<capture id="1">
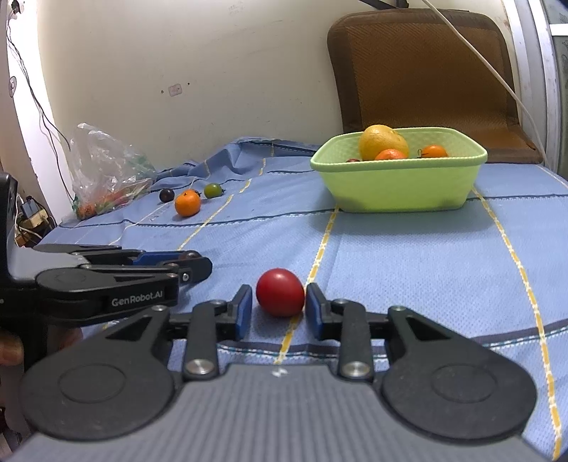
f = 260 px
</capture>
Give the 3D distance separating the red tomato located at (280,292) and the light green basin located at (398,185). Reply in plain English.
Looks like 14.3 centimeters.
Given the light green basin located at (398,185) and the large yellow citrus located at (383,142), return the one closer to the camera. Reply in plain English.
I'd say the light green basin.
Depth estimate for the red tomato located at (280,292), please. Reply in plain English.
About 13.6 centimeters from the camera.
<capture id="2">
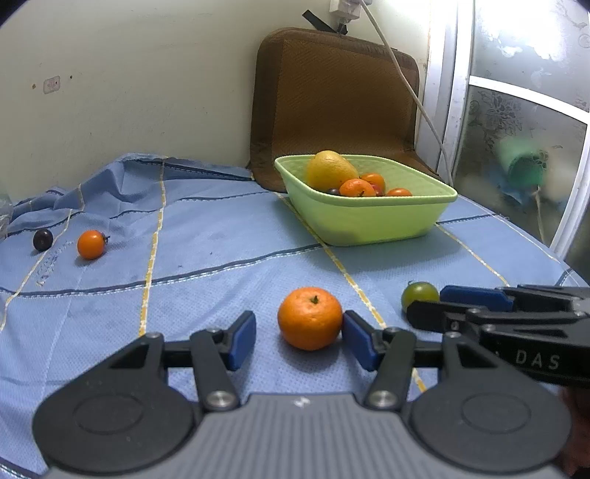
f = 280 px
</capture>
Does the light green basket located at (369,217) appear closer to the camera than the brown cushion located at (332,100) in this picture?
yes
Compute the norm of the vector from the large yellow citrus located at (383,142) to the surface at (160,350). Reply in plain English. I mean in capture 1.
Straight line: 30.0 centimeters.
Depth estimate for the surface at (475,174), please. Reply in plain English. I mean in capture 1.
About 18.2 centimeters from the camera.
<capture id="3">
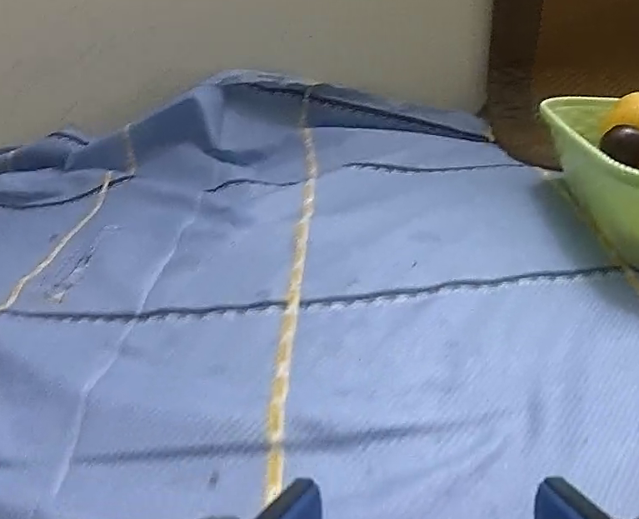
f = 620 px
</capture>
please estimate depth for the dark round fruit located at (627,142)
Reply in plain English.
30.3 centimeters.
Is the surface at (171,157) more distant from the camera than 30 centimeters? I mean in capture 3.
yes
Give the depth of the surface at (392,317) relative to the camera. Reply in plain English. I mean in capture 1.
7.9 centimeters.
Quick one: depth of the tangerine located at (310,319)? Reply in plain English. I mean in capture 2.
The tangerine located at (310,319) sits about 14.2 centimeters away.
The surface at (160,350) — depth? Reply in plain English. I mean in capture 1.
Depth: 6.9 centimeters.
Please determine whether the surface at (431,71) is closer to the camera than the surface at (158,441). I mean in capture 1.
no
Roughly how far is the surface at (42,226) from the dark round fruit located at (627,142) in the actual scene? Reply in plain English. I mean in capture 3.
I get 36.8 centimeters.
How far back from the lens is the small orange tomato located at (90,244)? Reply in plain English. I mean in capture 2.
Estimated at 20.5 centimeters.
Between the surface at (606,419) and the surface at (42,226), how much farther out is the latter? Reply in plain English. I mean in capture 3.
Around 21.1 centimeters, I think.
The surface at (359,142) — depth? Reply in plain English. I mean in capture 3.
Maybe 44.6 centimeters.
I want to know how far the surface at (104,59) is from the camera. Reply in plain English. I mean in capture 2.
The depth is 25.7 centimeters.
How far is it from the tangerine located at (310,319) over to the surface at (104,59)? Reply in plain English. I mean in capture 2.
Estimated: 47.0 centimeters.
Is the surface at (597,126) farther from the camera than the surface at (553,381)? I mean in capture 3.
yes
